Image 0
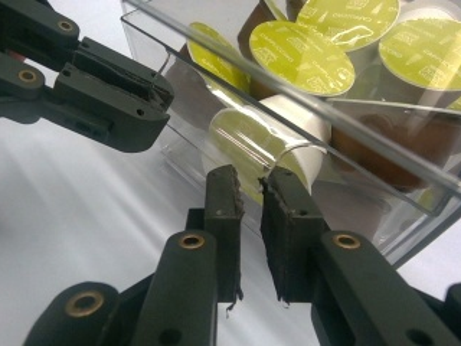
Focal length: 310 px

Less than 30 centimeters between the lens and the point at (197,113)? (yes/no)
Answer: yes
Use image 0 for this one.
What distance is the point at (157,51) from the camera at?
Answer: 13.9 centimeters
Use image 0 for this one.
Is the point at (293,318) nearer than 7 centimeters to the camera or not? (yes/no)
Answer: no
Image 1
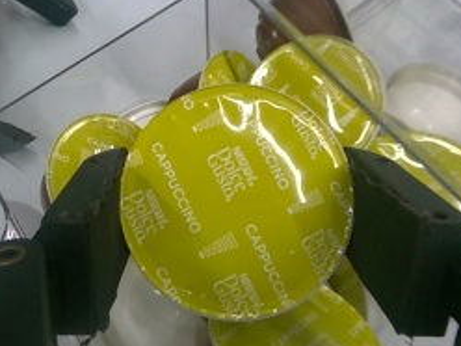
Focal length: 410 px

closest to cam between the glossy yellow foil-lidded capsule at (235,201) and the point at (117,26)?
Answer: the glossy yellow foil-lidded capsule at (235,201)
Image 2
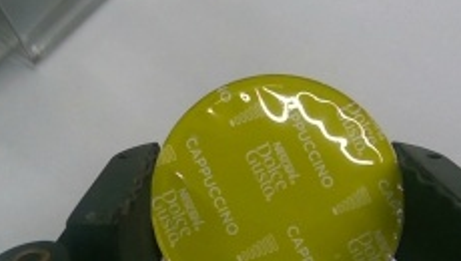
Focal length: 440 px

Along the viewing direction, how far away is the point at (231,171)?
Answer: 8.8 centimeters
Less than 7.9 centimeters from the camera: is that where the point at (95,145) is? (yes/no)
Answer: no
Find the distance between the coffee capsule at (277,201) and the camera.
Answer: 8.6 centimeters
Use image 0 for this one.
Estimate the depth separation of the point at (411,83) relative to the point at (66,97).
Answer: 2.8 centimeters
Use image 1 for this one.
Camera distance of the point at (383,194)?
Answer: 8.1 centimeters
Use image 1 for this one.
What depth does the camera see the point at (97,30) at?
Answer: 26.7 centimeters
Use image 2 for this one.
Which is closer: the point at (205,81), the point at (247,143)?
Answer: the point at (247,143)
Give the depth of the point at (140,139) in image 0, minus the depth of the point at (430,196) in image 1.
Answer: 4.2 centimeters
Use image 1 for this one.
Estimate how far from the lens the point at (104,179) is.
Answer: 8.1 centimeters
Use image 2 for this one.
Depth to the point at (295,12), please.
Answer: 20.0 centimeters
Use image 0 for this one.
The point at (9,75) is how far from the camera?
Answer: 9.4 centimeters
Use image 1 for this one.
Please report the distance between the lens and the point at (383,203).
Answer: 8.2 centimeters
